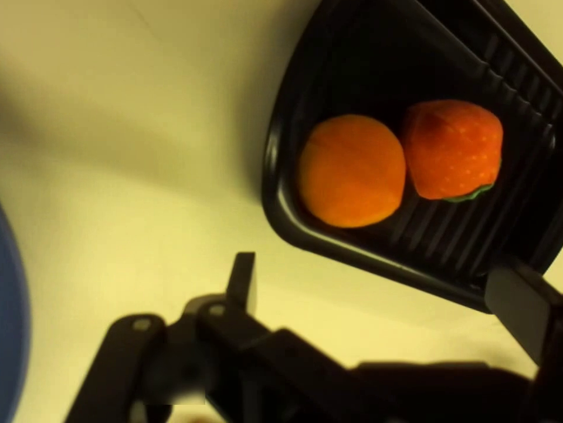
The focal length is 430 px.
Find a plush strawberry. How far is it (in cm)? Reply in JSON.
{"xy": [455, 149], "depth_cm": 20.8}
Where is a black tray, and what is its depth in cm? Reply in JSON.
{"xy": [472, 235], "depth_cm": 30.2}
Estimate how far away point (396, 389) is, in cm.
8.8
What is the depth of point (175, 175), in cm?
19.8
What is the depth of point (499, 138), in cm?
21.4
